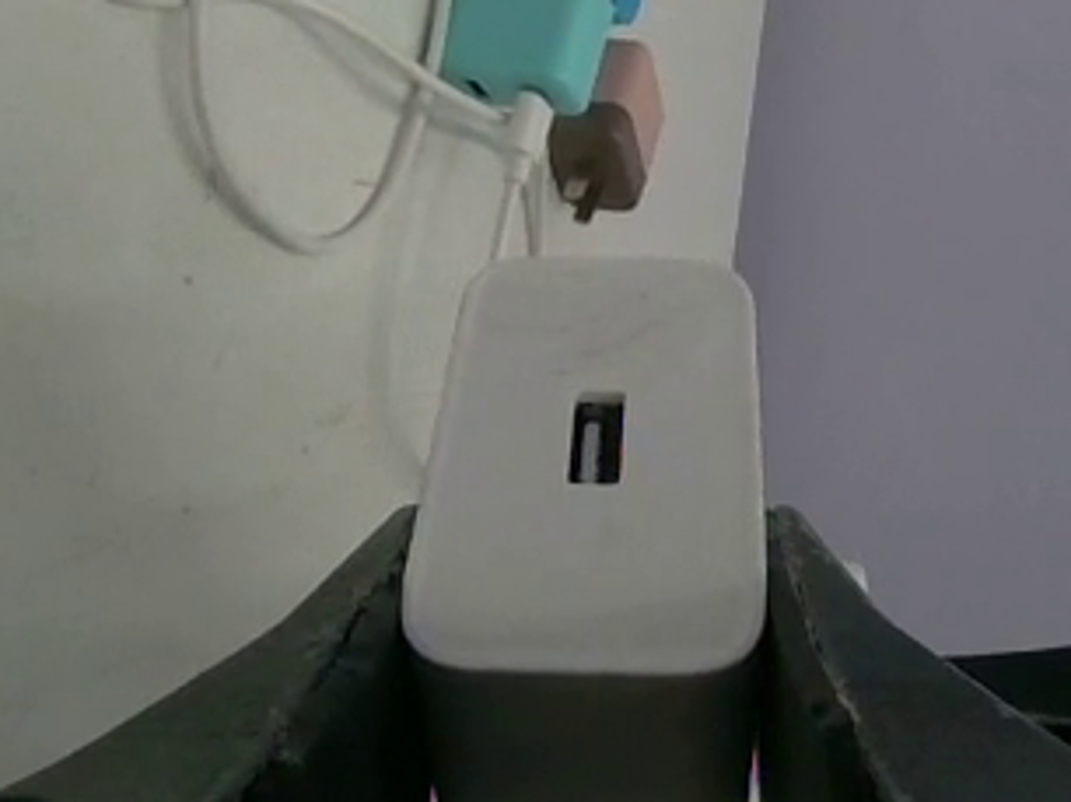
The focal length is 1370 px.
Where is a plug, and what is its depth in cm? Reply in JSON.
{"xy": [596, 148], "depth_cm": 44.7}
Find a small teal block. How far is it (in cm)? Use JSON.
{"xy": [533, 22], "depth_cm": 35.4}
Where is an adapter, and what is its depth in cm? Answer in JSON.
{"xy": [589, 534], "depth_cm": 12.3}
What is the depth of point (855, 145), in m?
0.769
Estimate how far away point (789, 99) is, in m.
0.778
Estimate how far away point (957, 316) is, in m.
0.754
